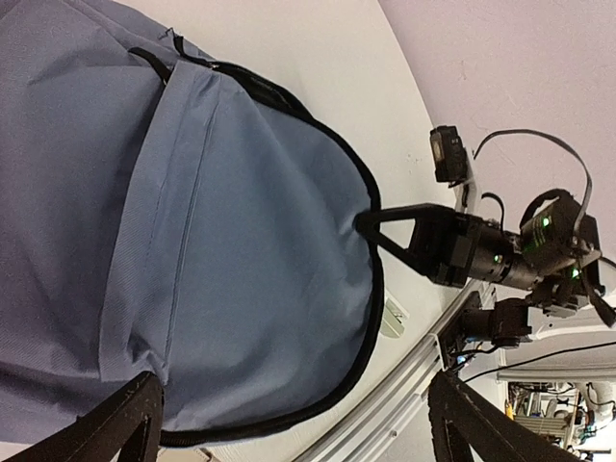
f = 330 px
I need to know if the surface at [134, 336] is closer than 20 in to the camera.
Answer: yes
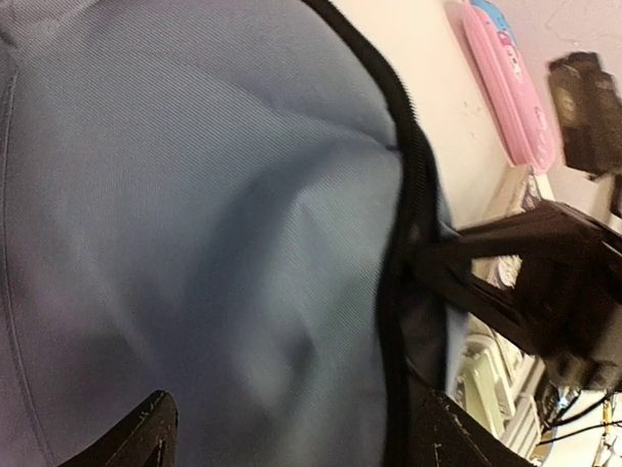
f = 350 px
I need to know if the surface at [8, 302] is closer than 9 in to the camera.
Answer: yes
